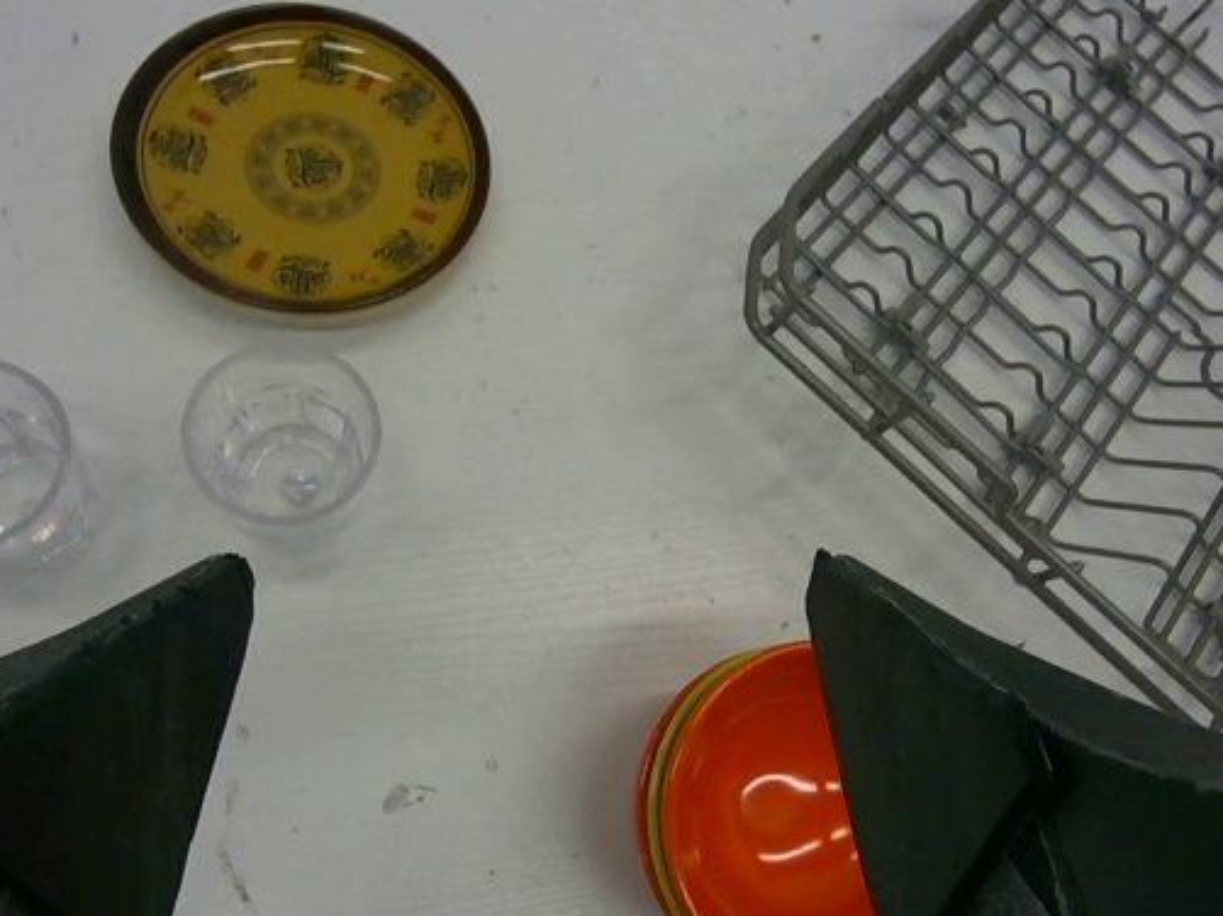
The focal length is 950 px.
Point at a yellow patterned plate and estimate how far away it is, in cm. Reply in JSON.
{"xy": [296, 149], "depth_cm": 40.2}
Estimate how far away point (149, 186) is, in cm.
37.6
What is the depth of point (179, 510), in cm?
36.5
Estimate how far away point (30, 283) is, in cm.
37.8
